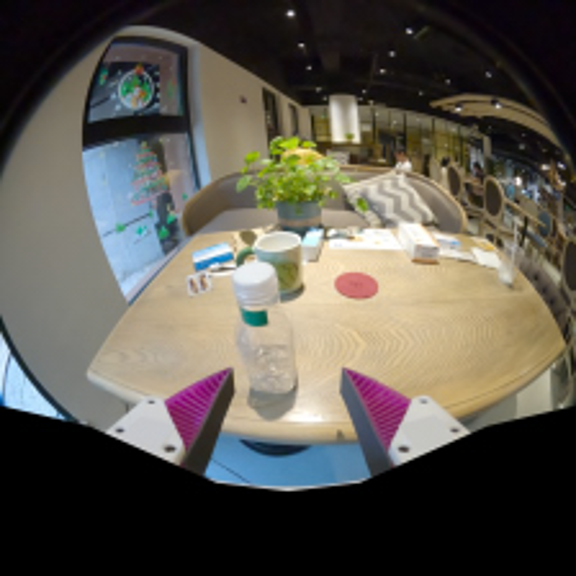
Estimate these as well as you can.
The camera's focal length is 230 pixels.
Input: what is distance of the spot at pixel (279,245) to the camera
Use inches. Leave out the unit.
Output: 17.5
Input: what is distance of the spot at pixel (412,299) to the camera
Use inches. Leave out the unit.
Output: 15.2
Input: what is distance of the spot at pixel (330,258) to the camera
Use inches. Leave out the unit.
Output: 21.2
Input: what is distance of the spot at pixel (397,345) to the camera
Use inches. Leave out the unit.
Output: 11.9
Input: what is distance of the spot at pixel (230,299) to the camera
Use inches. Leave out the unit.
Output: 17.1
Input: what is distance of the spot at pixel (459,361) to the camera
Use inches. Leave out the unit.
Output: 9.9
